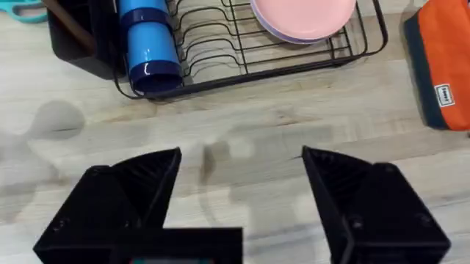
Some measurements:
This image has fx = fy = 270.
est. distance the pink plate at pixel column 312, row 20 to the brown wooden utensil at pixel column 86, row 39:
34.3 cm
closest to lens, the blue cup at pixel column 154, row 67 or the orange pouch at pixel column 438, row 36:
the blue cup
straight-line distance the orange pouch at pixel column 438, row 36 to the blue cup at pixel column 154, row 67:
45.6 cm
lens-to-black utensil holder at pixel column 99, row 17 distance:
34.8 cm
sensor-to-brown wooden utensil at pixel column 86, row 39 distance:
36.6 cm
